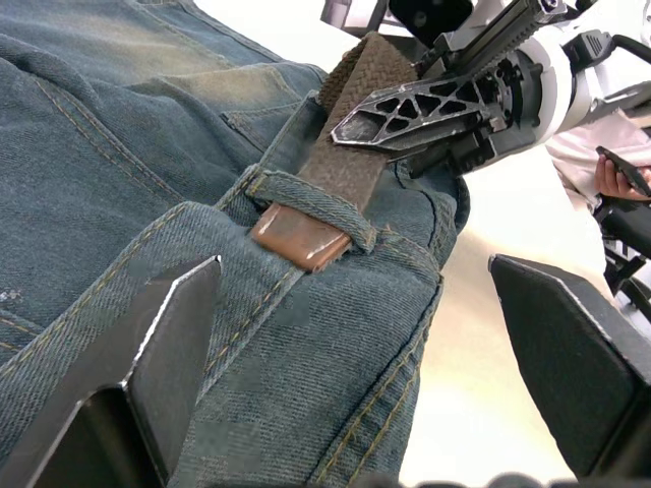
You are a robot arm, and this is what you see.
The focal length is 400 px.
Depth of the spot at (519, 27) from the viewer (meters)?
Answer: 0.156 meters
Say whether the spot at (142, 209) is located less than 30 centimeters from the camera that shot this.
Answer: yes
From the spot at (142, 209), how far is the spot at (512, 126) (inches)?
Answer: 6.9 inches
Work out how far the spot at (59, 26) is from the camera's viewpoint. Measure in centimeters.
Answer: 27.2 centimeters
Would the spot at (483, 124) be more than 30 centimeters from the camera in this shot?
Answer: no
